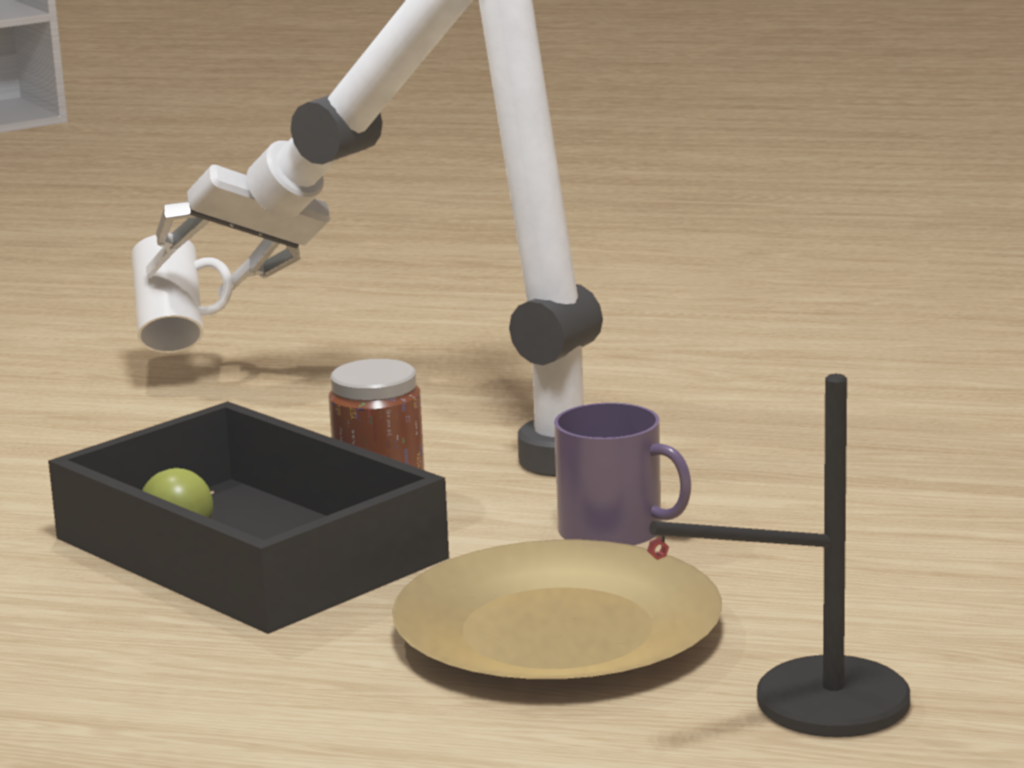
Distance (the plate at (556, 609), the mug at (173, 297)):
0.7 metres
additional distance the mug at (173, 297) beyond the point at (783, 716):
0.7 metres
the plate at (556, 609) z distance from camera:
1.9 metres
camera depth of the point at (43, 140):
3.6 metres
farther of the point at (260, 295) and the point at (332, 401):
The point at (260, 295)
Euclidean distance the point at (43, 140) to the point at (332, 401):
1.6 metres
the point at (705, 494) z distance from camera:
2.1 metres
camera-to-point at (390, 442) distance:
2.1 metres
